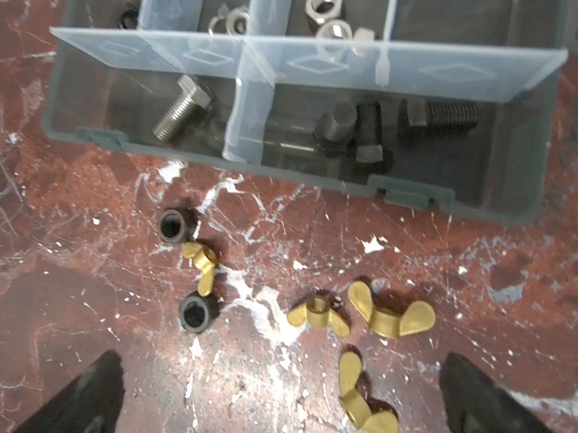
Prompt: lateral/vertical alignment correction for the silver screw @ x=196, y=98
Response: Left by 5.3 centimeters, up by 3.9 centimeters.

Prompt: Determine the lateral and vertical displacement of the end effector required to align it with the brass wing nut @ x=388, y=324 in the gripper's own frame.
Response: Right by 6.5 centimeters, down by 5.9 centimeters.

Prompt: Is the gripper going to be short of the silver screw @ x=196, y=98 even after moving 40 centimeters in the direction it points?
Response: No.

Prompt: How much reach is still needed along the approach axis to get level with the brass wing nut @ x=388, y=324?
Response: ~6.7 centimeters.

